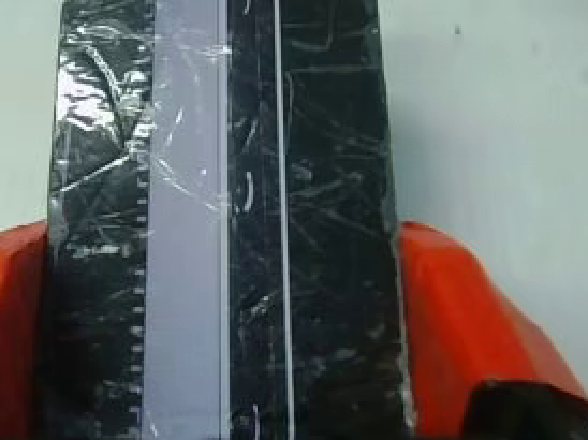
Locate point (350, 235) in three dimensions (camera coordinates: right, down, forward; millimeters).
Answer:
(9, 3, 110)

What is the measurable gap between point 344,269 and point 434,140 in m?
0.067

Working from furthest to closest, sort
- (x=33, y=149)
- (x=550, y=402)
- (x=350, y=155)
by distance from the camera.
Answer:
(x=33, y=149) > (x=350, y=155) > (x=550, y=402)

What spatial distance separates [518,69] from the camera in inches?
6.86

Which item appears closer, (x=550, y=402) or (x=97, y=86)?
(x=550, y=402)

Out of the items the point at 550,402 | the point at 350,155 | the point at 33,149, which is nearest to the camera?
the point at 550,402

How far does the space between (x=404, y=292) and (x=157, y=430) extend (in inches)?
1.79

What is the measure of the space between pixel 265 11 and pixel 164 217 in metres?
0.044

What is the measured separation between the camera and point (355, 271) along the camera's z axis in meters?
0.107

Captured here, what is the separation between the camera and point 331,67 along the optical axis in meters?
0.121

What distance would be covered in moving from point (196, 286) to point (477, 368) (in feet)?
0.151

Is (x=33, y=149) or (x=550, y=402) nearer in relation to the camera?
(x=550, y=402)

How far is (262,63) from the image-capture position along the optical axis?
12.2 cm

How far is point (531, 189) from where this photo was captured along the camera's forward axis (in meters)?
0.154

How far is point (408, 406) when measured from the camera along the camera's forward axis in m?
0.099

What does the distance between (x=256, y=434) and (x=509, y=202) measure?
8.5cm

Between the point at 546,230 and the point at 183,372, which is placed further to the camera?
the point at 546,230

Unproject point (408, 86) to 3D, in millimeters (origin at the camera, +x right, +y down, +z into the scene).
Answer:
(29, -33, 174)

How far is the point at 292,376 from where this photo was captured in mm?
100

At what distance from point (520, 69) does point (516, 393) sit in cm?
11.4

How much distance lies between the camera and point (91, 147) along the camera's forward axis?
117 millimetres

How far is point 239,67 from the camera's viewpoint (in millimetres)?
122

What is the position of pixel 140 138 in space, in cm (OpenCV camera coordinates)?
(-2.8, -1.5, 11.7)
